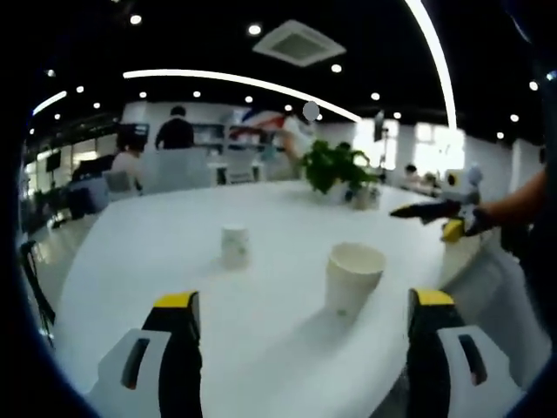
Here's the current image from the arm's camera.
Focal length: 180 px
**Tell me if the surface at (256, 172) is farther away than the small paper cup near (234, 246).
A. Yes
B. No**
A

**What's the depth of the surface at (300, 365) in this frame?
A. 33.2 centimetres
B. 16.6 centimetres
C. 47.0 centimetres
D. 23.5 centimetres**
B

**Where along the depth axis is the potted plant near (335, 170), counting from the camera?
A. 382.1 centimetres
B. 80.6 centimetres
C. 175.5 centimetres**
B

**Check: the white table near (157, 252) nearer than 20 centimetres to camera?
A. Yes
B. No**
B

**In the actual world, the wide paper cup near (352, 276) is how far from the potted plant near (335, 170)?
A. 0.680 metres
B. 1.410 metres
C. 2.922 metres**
A

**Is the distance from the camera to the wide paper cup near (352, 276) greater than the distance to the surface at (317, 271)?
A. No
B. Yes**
A

